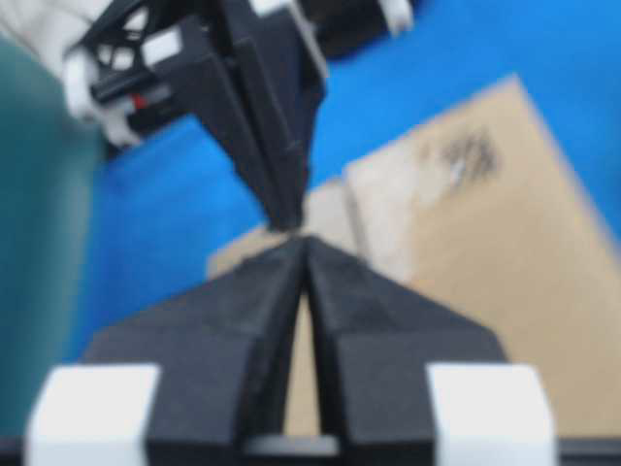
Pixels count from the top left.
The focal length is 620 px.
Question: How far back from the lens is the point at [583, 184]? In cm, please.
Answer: 38.8

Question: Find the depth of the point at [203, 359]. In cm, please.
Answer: 6.7

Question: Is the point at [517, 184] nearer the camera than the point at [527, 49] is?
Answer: yep

